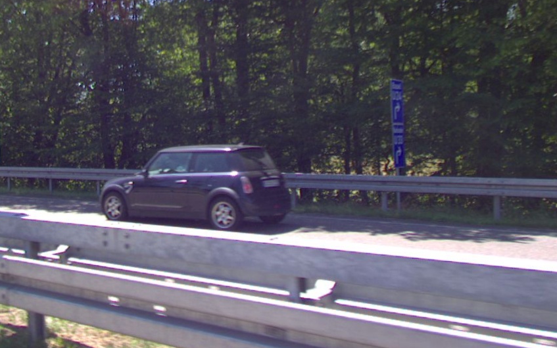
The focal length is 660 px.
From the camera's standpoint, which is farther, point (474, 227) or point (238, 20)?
point (238, 20)

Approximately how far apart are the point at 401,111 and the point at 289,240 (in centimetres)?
546

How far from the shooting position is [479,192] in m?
12.8

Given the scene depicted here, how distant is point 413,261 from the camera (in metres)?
8.59

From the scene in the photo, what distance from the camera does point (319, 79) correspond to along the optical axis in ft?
61.0

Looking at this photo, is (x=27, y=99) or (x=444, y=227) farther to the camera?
(x=27, y=99)

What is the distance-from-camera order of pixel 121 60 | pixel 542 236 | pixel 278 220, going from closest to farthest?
pixel 278 220
pixel 542 236
pixel 121 60

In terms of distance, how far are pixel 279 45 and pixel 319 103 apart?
79.6 inches

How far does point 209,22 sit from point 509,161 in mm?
8735

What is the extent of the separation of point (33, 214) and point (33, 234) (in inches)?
138

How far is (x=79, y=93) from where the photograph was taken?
2229 centimetres

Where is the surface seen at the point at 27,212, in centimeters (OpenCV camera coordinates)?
(-573, 88, 1436)

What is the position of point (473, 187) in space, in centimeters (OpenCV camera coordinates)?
(342, 21, 1289)

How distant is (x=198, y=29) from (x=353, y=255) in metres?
12.2

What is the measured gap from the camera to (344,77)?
18395 millimetres

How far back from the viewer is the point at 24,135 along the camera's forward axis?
2512cm

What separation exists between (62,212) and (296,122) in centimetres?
710

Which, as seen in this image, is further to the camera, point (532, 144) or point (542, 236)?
point (532, 144)

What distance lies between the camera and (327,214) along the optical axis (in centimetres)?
985

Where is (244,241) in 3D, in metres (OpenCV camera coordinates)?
(-0.52, 0.99, 10.02)

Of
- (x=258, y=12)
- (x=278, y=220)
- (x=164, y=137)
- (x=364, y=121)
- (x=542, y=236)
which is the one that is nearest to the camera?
(x=278, y=220)

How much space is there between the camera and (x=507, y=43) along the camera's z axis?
1446 cm

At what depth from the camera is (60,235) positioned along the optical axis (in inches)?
419
